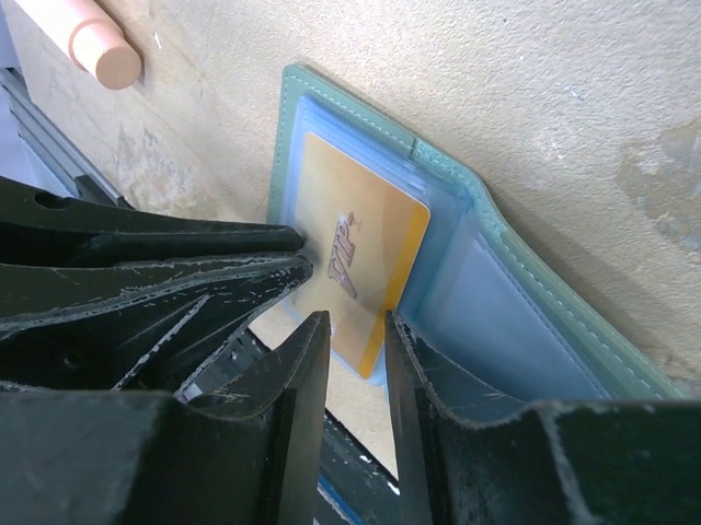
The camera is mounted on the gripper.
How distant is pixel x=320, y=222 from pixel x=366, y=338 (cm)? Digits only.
4.8
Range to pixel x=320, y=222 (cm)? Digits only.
15.8
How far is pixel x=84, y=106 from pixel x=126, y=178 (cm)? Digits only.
6.5
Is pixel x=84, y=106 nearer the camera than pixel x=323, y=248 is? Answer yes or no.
no
